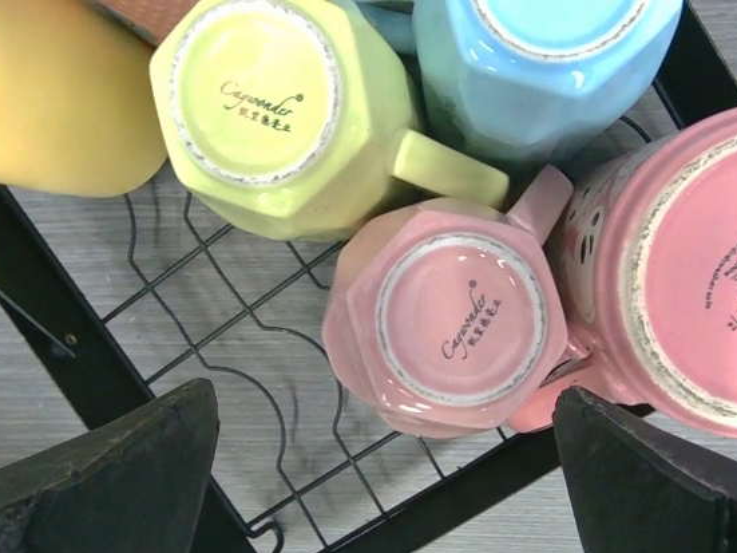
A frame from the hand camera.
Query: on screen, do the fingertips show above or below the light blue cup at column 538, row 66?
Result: below
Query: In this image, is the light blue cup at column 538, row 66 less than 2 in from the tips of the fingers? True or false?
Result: false
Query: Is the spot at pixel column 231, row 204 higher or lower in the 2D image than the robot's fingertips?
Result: higher
